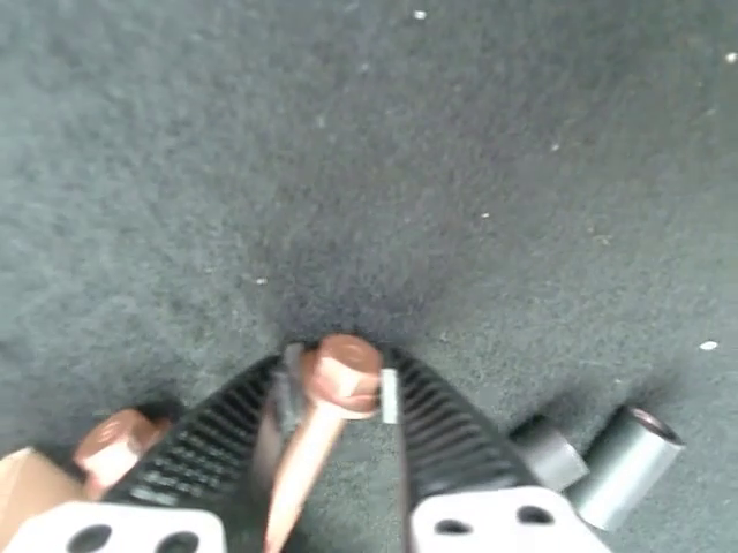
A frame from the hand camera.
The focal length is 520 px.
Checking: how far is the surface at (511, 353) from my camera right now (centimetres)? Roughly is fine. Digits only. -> 15
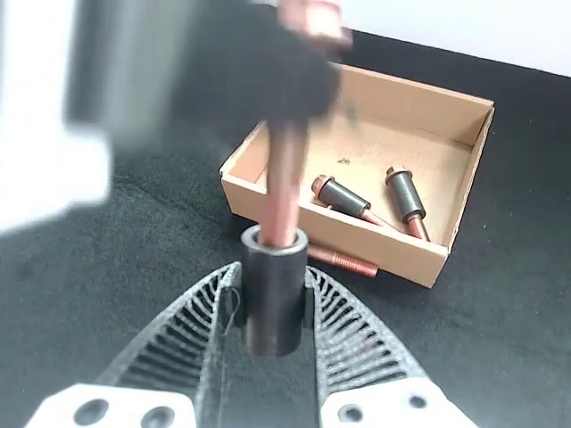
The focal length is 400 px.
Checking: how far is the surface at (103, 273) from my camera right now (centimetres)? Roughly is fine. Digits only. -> 28
